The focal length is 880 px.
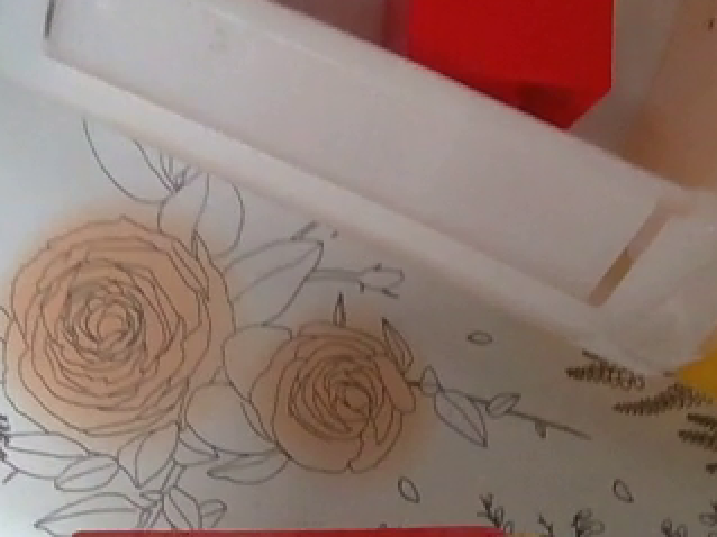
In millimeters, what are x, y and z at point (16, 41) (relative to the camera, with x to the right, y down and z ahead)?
(-50, -34, 124)

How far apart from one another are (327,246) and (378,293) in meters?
0.013

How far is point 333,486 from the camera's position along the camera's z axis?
0.502ft

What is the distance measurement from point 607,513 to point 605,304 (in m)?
0.048

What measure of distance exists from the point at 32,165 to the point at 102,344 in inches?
1.43

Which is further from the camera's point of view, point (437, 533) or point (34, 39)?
point (34, 39)

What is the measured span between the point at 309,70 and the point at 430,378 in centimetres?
6.3

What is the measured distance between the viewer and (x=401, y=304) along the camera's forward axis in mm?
161

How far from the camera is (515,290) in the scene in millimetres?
131

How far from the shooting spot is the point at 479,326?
0.162 meters

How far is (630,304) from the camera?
5.05 inches

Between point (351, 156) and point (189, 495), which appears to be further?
point (189, 495)

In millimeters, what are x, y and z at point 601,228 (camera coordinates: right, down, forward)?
(33, -6, 125)

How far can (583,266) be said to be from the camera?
0.128 metres

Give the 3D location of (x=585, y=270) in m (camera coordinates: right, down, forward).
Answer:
(0.032, 0.000, 0.128)

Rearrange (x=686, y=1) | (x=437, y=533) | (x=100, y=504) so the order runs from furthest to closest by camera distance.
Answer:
(x=686, y=1), (x=100, y=504), (x=437, y=533)

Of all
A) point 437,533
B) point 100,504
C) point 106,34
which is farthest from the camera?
point 100,504

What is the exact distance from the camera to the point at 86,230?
0.512ft

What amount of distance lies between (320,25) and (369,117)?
0.015 m

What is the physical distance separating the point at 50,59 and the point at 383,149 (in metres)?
0.051

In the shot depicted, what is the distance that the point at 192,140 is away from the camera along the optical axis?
0.421 feet

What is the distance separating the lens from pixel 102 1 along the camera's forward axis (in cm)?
12.0
